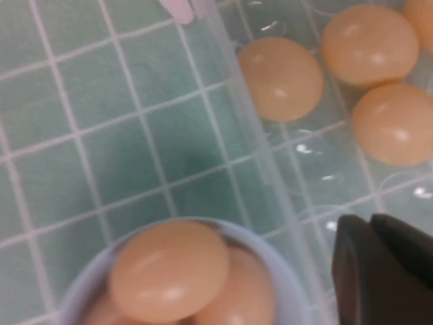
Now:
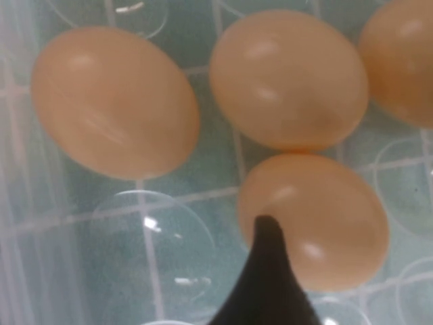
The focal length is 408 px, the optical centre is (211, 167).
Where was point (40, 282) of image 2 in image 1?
[240, 195]
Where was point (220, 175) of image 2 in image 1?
[331, 115]
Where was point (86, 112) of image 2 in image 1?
[267, 83]
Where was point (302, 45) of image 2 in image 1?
[375, 23]
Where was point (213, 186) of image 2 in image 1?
[329, 123]
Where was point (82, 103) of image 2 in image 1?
[263, 79]
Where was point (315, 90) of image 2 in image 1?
[388, 46]
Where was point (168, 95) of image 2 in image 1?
[306, 67]
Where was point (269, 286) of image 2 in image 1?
on the gripper
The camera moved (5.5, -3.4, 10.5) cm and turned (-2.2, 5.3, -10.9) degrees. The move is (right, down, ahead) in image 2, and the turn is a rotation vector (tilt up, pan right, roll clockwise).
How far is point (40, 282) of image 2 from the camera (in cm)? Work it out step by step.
Match in image 1: (240, 195)
Lens distortion: small
Without the rotation = (240, 195) rotated by (2.2, -5.3, 10.9) degrees = (198, 181)
Shift in x = 198 - 40 = 158 px
Pixels from centre = 198 - 211 = -13 px
Depth = (focal length · move right - pixels from centre · move ahead) / shift = (408 · 5.5 - (-13) · 10.5) / 158 = (2244 - (-136.5)) / 158 = 2380.5 / 158 = 15.1 cm
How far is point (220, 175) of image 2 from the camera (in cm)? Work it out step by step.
Match in image 1: (331, 115)
Lens distortion: small
Without the rotation = (331, 115) rotated by (2.2, -5.3, 10.9) degrees = (301, 120)
Shift in x = 301 - 220 = 81 px
Pixels from centre = 301 - 211 = 90 px
Depth = (focal length · move right - pixels from centre · move ahead) / shift = (408 · 5.5 - 90 · 10.5) / 81 = (2244 - 945) / 81 = 1299 / 81 = 16.0 cm
